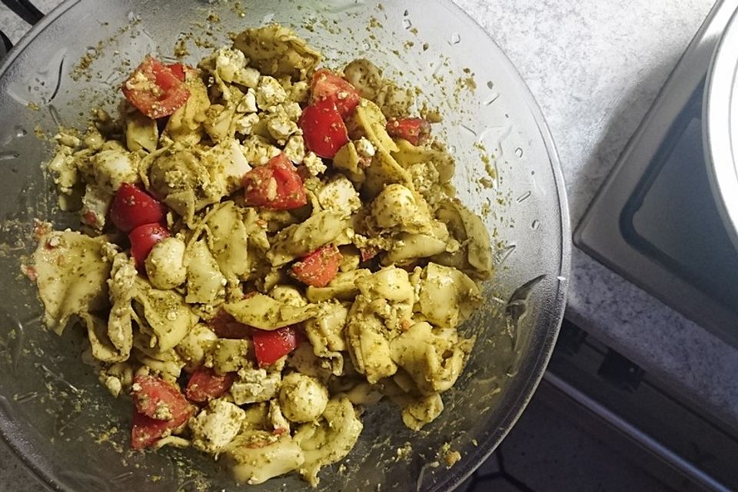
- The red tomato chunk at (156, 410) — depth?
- 414 mm
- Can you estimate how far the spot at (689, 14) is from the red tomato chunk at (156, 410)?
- 326 mm
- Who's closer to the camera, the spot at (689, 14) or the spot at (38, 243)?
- the spot at (38, 243)
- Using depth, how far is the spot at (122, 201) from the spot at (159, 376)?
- 75 mm
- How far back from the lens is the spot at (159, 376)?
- 424 mm
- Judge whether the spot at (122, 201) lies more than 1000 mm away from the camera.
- no
